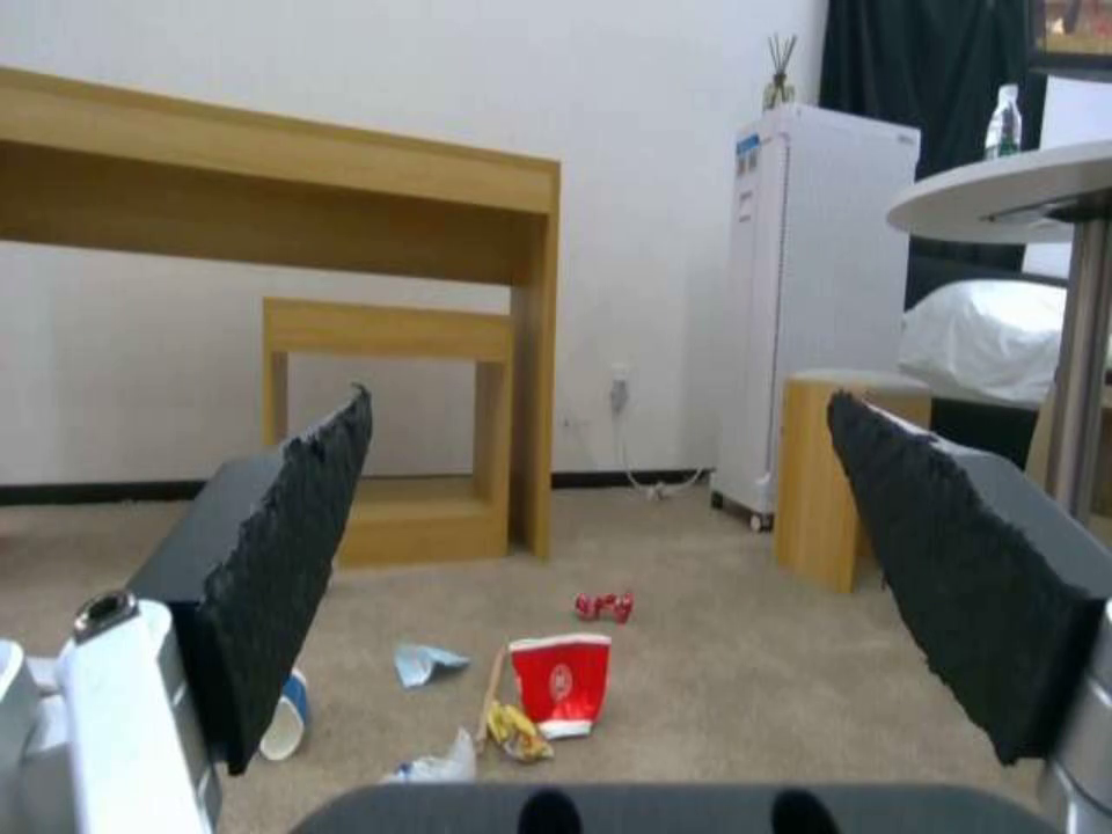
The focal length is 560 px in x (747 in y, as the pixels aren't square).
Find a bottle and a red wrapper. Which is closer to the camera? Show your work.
Bottle: at (1006, 125), depth ≈ 117.0 cm
Red wrapper: at (562, 670), depth ≈ 85.0 cm
Comparison: 85.0 < 117.0
Closer: red wrapper
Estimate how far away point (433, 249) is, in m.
1.654
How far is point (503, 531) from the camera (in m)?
1.471
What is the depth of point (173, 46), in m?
1.684
